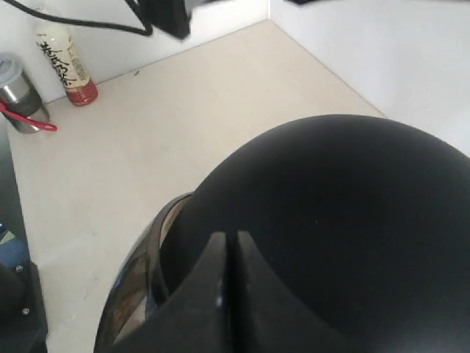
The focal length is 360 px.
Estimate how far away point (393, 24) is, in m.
0.650
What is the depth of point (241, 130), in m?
0.806
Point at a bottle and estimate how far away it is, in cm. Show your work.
Location: (54, 42)
Endpoints: (53, 67), (77, 55)
Apparent span = sqrt((77 - 53)^2 + (67 - 55)^2) = 27 px
Real span ≈ 6.3 cm
Depth = focal length * real span / apparent span = 360 * 6.3 / 27 = 84.0 cm
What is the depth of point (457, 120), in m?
0.611
